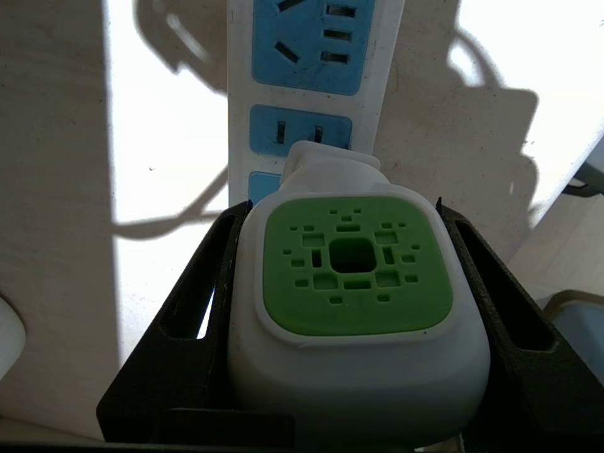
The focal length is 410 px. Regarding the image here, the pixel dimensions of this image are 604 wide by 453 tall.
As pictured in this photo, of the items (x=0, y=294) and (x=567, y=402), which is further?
(x=0, y=294)

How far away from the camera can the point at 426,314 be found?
7.3 cm

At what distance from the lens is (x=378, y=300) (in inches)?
2.98

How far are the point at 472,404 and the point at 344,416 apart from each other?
0.075 feet

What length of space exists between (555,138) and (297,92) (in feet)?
0.39

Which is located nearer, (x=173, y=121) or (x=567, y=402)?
(x=567, y=402)

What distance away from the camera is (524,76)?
0.544 ft

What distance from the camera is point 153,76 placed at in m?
0.18

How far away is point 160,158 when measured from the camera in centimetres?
20.5

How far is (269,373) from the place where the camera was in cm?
6.8

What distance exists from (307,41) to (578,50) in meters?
0.11

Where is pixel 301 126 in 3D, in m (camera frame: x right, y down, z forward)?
(0.000, -0.036, 0.149)

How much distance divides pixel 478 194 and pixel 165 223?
163 millimetres

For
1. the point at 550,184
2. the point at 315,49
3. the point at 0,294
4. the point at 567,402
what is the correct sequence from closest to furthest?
the point at 567,402 < the point at 315,49 < the point at 550,184 < the point at 0,294

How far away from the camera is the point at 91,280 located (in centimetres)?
25.3

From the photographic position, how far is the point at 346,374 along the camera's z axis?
67mm

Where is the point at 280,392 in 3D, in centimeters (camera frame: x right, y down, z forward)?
(-0.4, 2.8, 6.7)

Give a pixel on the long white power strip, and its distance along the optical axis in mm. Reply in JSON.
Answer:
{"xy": [307, 82], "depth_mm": 141}
